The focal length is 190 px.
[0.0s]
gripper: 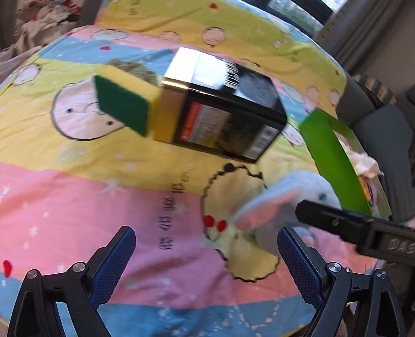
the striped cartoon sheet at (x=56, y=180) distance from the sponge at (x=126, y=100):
11.6 centimetres
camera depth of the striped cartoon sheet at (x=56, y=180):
15.2 centimetres
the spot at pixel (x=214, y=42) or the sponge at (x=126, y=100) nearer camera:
the sponge at (x=126, y=100)
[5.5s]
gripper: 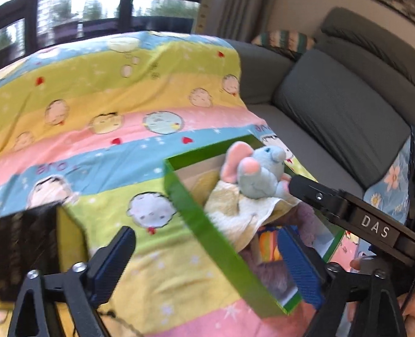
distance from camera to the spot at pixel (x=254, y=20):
87.7 centimetres
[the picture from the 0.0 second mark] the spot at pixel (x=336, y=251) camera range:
23.5 centimetres
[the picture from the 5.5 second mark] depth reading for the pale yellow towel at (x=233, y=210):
25.8 centimetres
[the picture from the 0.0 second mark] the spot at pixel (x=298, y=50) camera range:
53.3 centimetres
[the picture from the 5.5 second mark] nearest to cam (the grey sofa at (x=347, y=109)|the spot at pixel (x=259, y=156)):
the spot at pixel (x=259, y=156)
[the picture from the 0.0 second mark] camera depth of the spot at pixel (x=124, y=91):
17.8 centimetres
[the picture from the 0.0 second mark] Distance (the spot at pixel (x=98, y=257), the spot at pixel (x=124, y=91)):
16.8 centimetres
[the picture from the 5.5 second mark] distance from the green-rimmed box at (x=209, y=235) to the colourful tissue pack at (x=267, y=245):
7.6 centimetres
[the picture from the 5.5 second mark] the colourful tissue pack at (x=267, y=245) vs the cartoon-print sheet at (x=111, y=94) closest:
the colourful tissue pack
